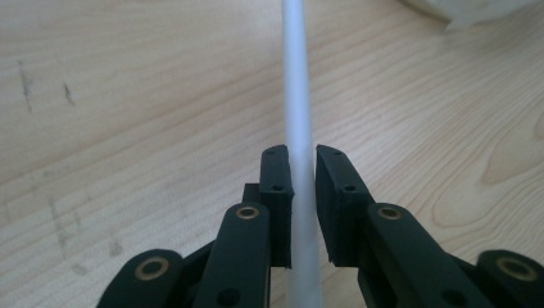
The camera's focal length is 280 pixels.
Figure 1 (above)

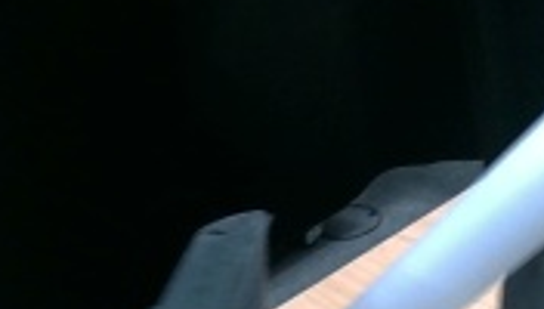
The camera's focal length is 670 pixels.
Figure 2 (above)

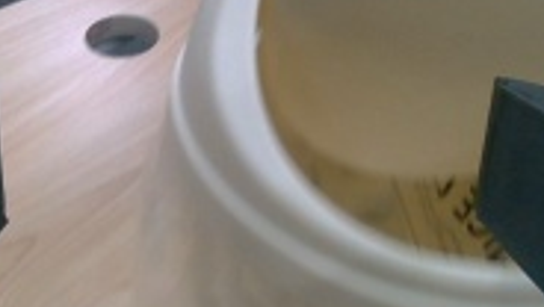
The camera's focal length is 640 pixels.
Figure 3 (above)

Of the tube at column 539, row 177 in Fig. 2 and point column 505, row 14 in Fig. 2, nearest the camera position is the tube at column 539, row 177 in Fig. 2.
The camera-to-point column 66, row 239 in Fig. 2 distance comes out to 1.498 m.
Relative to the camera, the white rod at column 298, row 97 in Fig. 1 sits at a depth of 0.111 m.
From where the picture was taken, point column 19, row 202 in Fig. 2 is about 1.426 m away.
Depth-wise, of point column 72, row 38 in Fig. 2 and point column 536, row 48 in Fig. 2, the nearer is point column 72, row 38 in Fig. 2.
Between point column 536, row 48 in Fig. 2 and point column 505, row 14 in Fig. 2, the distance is 0.125 m.
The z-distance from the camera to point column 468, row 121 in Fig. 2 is 1.854 m.
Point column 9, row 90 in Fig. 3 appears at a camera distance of 0.369 m.
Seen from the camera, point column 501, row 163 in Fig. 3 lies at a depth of 0.100 m.
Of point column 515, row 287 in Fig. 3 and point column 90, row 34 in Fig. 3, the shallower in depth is point column 515, row 287 in Fig. 3.
